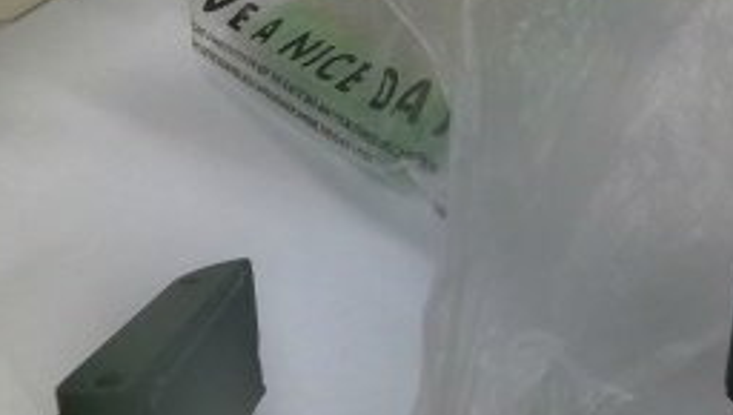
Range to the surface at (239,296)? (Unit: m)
About 0.090 m.
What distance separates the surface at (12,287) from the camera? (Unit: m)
About 0.232 m.
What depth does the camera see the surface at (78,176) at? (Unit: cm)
About 26.5 cm.
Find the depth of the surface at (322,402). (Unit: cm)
About 17.9 cm.
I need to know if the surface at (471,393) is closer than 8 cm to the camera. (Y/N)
N.
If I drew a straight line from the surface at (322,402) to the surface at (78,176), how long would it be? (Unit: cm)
About 15.0 cm.
